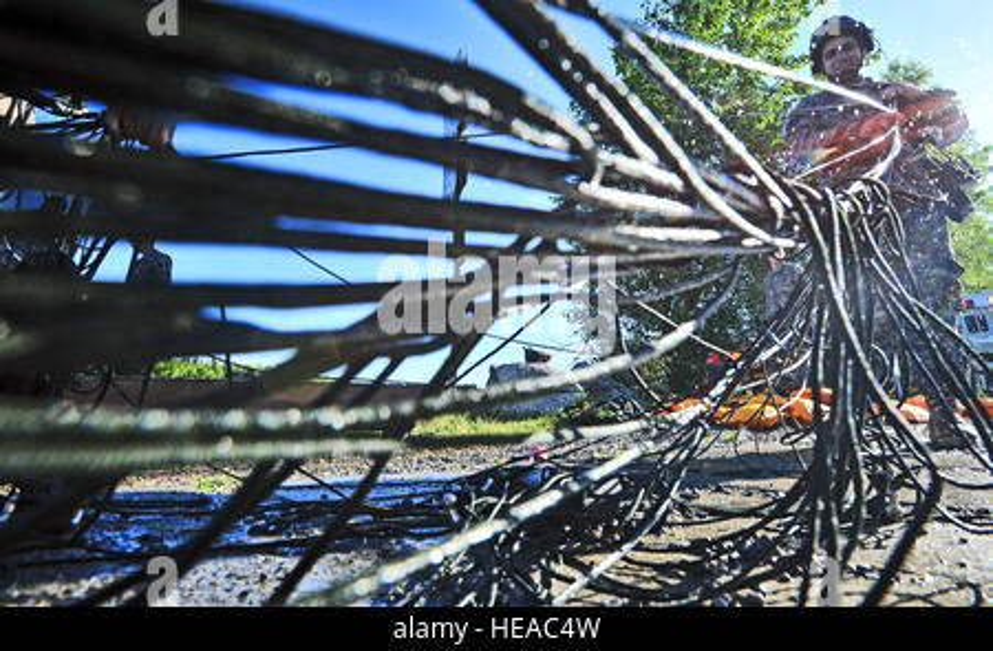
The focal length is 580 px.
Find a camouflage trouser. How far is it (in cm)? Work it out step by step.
Pixel: (927, 292)
Edge pixels: (930, 204), (932, 411)
Apparent span = √((932 - 930)² + (411 - 204)²) = 207 px
Physical span ≈ 82.8 cm
Distance from the camera = focal length · physical span / apparent span = 580 · 82.8 / 207 = 232.0 cm
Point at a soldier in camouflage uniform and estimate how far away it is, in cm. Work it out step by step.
Pixel: (897, 171)
Edge pixels: (826, 20), (958, 444)
Apparent span = √((958 - 826)² + (444 - 20)²) = 444 px
Physical span ≈ 175.7 cm
Distance from the camera = focal length · physical span / apparent span = 580 · 175.7 / 444 = 229.5 cm
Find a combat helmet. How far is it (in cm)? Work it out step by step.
Pixel: (839, 29)
Edge pixels: (810, 49), (868, 27)
Apparent span = √((868 - 810)² + (49 - 27)²) = 62 px
Physical span ≈ 26.1 cm
Distance from the camera = focal length · physical span / apparent span = 580 · 26.1 / 62 = 244.2 cm
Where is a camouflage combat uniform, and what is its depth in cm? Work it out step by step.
Pixel: (908, 201)
Edge pixels: (837, 95), (943, 418)
Apparent span = √((943 - 837)² + (418 - 95)²) = 340 px
Physical span ≈ 134.0 cm
Distance from the camera = focal length · physical span / apparent span = 580 · 134.0 / 340 = 228.6 cm
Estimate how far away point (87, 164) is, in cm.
63.6
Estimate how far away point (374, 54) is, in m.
0.684
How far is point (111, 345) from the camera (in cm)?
62.8
